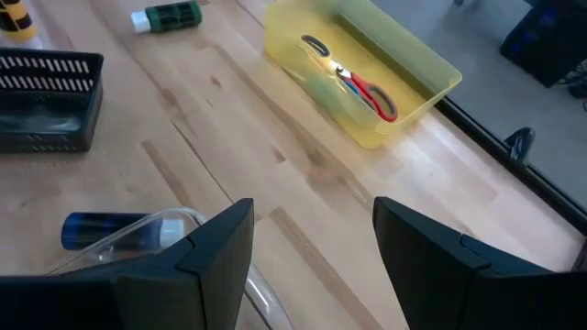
Under the rule 'ignore the green tube at (170, 15) unless it is the farther of it and the purple tube at (111, 228) from the lens', is the green tube at (170, 15) ignored? -> no
As the camera sees it, are both 'the gripper isn't left of the purple tube at (111, 228)' and 'the purple tube at (111, 228) isn't right of the gripper' true? -> yes
Which edge of the photo, right or left, is the green tube at (170, 15) farther from? -> right
